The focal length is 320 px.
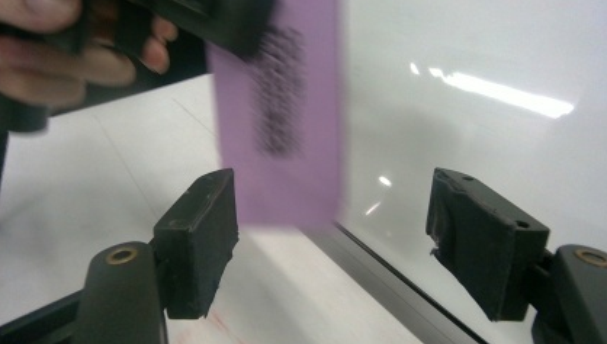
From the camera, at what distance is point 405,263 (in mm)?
172

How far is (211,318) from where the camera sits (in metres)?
0.19

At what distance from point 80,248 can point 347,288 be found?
0.643ft

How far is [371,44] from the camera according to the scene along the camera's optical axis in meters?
0.21

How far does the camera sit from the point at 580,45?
5.55 inches

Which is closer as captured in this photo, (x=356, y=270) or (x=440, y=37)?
(x=440, y=37)

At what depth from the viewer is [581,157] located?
13.4 cm

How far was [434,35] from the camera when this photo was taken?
0.610ft

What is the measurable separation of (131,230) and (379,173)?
193 millimetres

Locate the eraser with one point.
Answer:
[283,122]

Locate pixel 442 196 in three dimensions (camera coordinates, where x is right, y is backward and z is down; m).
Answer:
(0.040, -0.091, 0.007)

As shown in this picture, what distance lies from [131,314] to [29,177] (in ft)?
1.12

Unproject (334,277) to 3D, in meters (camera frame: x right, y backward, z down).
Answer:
(0.020, -0.204, 0.069)

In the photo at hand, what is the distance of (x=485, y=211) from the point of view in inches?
2.92

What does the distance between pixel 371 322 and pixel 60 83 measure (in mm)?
207

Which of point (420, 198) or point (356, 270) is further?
point (356, 270)

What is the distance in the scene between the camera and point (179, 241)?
6.8 cm

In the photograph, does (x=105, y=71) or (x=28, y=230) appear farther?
(x=28, y=230)
